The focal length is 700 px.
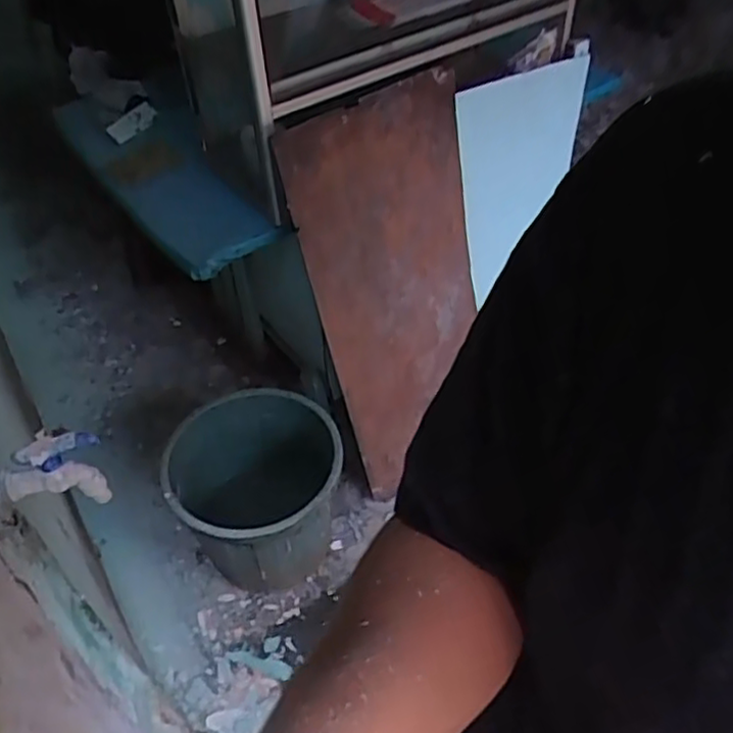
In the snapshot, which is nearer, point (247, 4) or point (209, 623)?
point (247, 4)

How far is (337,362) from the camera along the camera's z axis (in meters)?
1.428

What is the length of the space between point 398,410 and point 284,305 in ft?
1.403

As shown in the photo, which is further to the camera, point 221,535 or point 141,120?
point 141,120

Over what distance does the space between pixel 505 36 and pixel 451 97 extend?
0.195 metres

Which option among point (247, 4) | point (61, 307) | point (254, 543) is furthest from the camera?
point (61, 307)

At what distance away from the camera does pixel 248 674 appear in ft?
4.663

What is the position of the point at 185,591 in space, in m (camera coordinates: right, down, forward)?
(-0.398, 0.494, 1.544)

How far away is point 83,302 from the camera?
90.96 inches

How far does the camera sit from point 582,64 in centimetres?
154.6

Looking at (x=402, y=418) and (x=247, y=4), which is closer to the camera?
(x=247, y=4)

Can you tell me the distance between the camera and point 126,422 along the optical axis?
6.241 feet

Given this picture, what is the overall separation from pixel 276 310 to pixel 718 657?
5.288ft

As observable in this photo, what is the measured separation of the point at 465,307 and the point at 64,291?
141.9 cm

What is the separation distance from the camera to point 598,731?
1.037 feet

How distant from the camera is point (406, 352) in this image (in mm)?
1543

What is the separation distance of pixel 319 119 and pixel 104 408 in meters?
1.114

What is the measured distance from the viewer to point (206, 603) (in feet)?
4.990

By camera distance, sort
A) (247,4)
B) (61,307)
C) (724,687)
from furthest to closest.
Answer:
(61,307), (247,4), (724,687)

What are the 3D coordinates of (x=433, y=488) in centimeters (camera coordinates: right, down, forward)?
(3.4, 6.2, 35.7)

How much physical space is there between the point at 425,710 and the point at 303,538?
116.6cm

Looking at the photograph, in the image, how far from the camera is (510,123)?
1482mm

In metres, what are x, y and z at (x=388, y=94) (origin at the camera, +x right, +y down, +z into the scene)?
(0.039, -0.485, 1.253)
